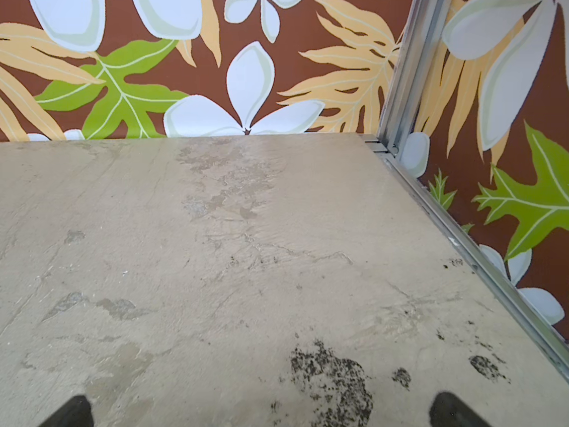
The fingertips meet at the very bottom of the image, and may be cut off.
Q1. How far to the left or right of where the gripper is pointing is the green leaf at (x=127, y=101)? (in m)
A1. Left 0.178m

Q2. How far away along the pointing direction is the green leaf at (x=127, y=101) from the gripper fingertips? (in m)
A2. 0.406m

